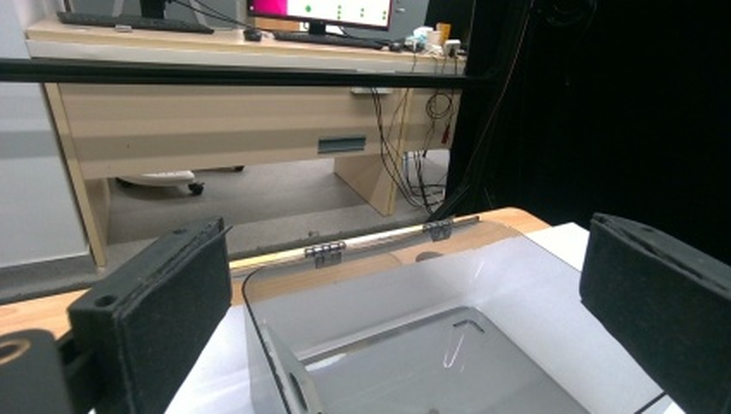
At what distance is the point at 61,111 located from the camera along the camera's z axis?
1037 millimetres

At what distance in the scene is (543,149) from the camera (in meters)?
1.462

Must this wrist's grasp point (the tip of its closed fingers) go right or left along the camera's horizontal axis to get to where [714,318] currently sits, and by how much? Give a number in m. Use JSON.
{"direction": "right", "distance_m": 0.049}

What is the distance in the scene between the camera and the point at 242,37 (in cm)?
132.8

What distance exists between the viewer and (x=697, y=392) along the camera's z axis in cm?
6.7

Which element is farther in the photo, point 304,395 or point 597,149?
point 597,149

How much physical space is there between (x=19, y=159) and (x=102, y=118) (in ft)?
0.760

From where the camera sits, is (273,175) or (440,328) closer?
(440,328)

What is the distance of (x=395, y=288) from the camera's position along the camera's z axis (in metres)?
0.317

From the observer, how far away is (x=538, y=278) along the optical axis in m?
0.304

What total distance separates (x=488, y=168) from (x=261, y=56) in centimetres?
90.4

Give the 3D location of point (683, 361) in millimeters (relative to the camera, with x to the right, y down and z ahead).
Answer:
(59, 29, 69)

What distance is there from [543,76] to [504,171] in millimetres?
369

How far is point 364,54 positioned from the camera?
137.1 centimetres

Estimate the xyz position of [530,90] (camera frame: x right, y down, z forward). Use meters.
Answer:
(0.585, -0.416, 1.332)

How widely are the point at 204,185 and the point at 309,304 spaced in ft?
5.926

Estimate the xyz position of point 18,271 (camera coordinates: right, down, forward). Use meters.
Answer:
(-1.089, 0.202, 1.162)

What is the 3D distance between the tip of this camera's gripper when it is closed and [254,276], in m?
0.147

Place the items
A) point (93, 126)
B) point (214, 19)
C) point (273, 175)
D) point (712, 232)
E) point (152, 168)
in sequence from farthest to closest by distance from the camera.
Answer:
point (273, 175)
point (214, 19)
point (152, 168)
point (93, 126)
point (712, 232)

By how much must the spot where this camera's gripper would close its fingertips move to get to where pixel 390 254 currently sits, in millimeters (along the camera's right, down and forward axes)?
(9, 29, 179)

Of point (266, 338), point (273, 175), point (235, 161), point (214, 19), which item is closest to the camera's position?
point (266, 338)

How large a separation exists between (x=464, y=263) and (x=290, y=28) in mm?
1602

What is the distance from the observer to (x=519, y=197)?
156.1 centimetres

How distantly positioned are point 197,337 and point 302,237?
1519 millimetres

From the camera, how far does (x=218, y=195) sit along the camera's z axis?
1.813m

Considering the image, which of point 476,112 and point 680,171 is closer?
point 680,171

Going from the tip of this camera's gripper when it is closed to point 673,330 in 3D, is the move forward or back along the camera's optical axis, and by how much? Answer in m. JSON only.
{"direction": "back", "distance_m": 0.043}
